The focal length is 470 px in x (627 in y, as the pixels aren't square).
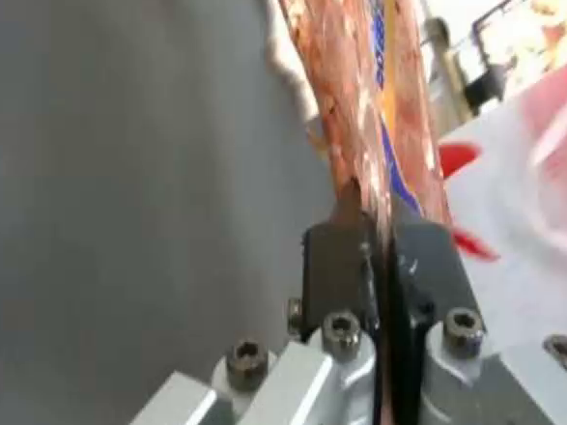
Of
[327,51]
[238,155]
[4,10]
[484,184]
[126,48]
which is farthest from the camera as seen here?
[484,184]

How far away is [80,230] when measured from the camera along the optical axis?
0.155 m

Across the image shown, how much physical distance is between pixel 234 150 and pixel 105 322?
113mm

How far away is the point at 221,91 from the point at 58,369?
152 millimetres

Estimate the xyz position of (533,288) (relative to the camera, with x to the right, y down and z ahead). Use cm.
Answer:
(17.6, 4.0, 31.5)

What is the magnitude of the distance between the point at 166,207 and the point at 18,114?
0.186 feet

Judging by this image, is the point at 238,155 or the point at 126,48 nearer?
the point at 126,48

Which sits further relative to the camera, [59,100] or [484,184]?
[484,184]

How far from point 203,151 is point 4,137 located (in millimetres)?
91

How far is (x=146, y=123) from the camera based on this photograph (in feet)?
0.650

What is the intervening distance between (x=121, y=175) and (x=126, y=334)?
0.046 m

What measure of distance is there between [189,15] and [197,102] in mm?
46

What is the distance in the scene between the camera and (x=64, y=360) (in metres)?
0.135

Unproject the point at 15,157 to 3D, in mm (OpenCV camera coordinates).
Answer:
(-79, -12, 146)

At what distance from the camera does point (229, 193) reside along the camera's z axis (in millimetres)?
229

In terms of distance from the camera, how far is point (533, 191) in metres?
0.333

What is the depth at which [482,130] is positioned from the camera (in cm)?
40.0

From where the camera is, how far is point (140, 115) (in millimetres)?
197

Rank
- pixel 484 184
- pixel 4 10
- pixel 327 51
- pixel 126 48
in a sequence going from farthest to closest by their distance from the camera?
1. pixel 484 184
2. pixel 126 48
3. pixel 4 10
4. pixel 327 51

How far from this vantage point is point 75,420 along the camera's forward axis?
0.132 meters

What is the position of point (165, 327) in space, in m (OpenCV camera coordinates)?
(-0.041, 0.030, 0.168)

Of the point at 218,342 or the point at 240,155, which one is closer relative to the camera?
the point at 218,342

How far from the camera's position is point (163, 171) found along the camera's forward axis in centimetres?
19.6
